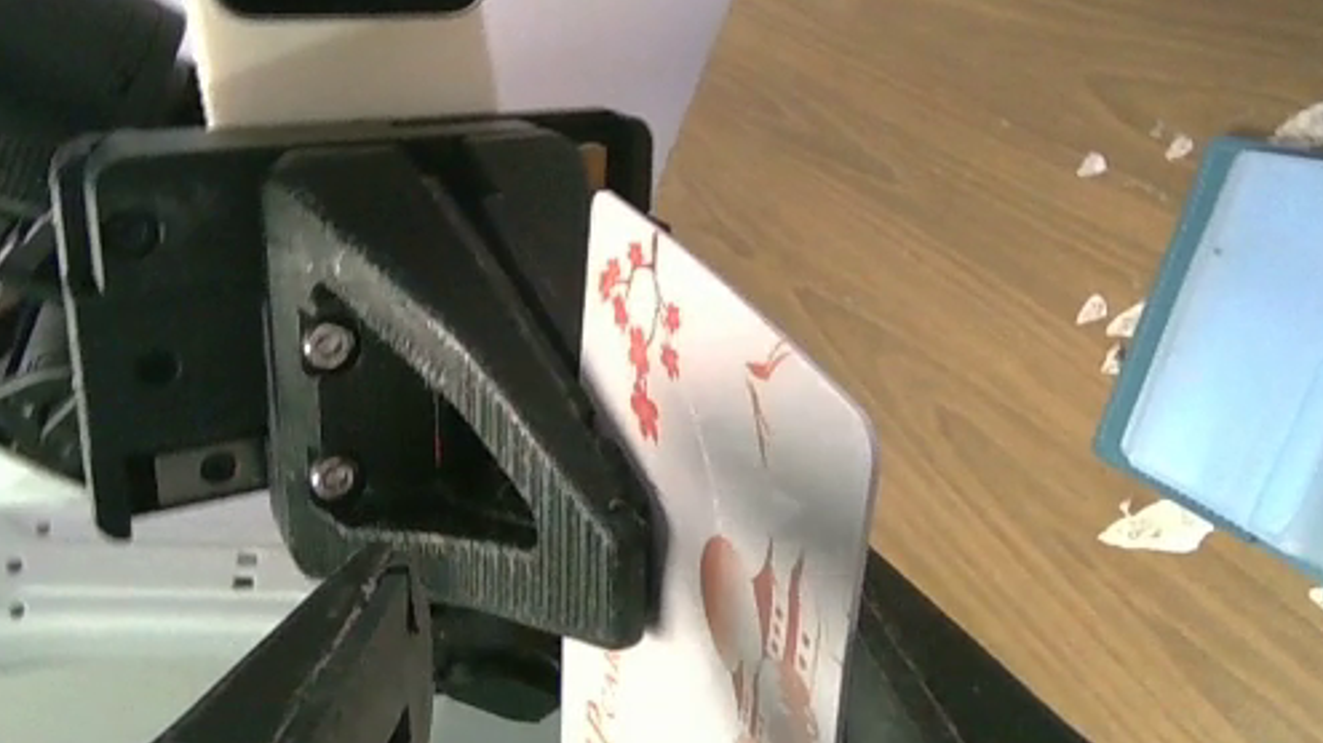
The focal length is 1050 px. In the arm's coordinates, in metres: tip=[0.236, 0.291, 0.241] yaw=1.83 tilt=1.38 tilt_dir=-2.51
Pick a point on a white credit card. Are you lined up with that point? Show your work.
White credit card: pixel (701, 733)
Spot straight below the gripper: (689, 610)
Error right in the image ≈ -0.006 m
Error up in the image ≈ -0.009 m
Image right, in the arm's axes = (cos(yaw), sin(yaw)) = (cos(1.83), sin(1.83)) = (-0.256, 0.967)
Image up, in the arm's axes = (-sin(yaw), cos(yaw)) = (-0.967, -0.256)
Move = error right × image right + error up × image up = -0.006 × (-0.256, 0.967) + (-0.009) × (-0.967, -0.256) = (0.010, -0.003) m
New position = tip + move = (0.236, 0.291) + (0.010, -0.003) = (0.246, 0.288) m
Distance to move = √(0.010² + (-0.003)²) = 0.010 m
Lined up (within 0.02 m)? 0.010 < 0.02, so yes
